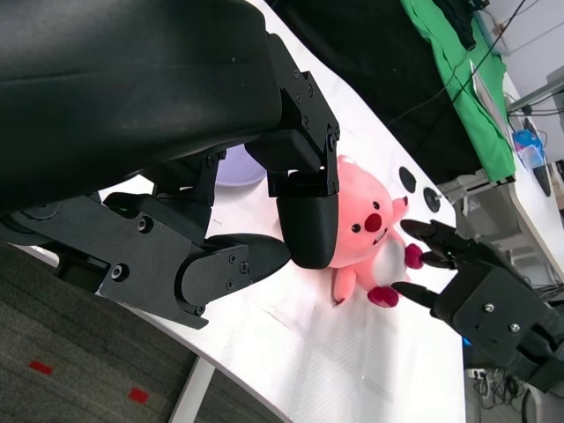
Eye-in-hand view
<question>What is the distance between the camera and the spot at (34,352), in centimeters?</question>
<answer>76.6 centimeters</answer>
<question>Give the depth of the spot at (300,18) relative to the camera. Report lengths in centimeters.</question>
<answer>87.1 centimeters</answer>
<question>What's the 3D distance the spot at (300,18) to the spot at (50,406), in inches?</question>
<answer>42.1 inches</answer>
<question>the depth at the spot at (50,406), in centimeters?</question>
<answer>75.3 centimeters</answer>
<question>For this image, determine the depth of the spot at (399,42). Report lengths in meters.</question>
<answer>0.850 meters</answer>
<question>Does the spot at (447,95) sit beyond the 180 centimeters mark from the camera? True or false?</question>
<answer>False</answer>
